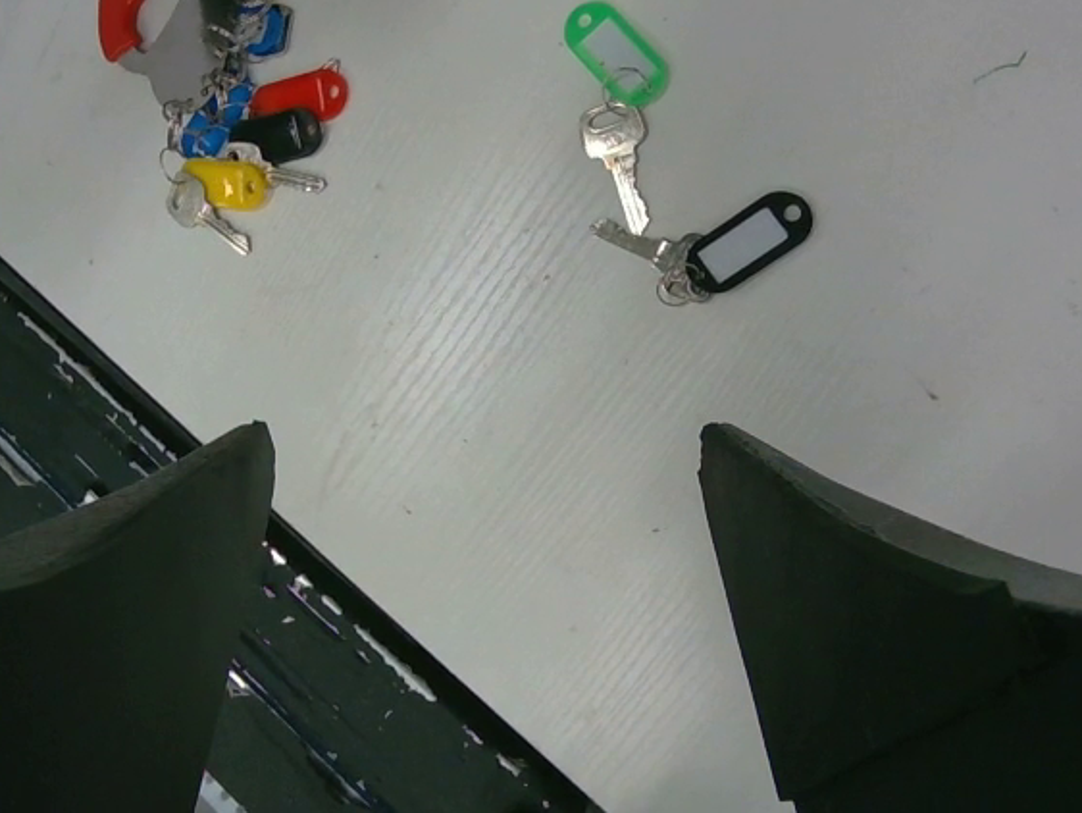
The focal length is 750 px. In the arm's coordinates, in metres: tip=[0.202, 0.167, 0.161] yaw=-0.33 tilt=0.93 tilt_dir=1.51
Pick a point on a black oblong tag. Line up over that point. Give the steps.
Black oblong tag: pixel (742, 245)
Spot straight below the gripper: (617, 393)
Error right in the image ~ 0.046 m
Error up in the image ~ 0.055 m
Image right, in the arm's axes = (cos(yaw), sin(yaw)) = (cos(-0.33), sin(-0.33)) = (0.946, -0.324)
Image up, in the arm's axes = (-sin(yaw), cos(yaw)) = (0.324, 0.946)
Move = error right * image right + error up * image up = 0.046 * (0.946, -0.324) + 0.055 * (0.324, 0.946) = (0.061, 0.037) m
Target = tip + move = (0.202, 0.167) + (0.061, 0.037) = (0.263, 0.204) m
Length of the move = sqrt(0.061**2 + 0.037**2) = 0.071 m
Lined up before the move (within 0.02 m)? 0.071 >= 0.02, so no
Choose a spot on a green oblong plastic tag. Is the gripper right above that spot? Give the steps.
Green oblong plastic tag: pixel (615, 72)
Spot straight below the gripper: (617, 393)
Error right in the image ~ -0.001 m
Error up in the image ~ 0.123 m
Image right, in the arm's axes = (cos(yaw), sin(yaw)) = (cos(-0.33), sin(-0.33)) = (0.946, -0.324)
Image up, in the arm's axes = (-sin(yaw), cos(yaw)) = (0.324, 0.946)
Move = error right * image right + error up * image up = -0.001 * (0.946, -0.324) + 0.123 * (0.324, 0.946) = (0.039, 0.117) m
Target = tip + move = (0.202, 0.167) + (0.039, 0.117) = (0.241, 0.284) m
Length of the move = sqrt(0.039**2 + 0.117**2) = 0.123 m
Lined up (within 0.02 m)? 0.123 >= 0.02, so no
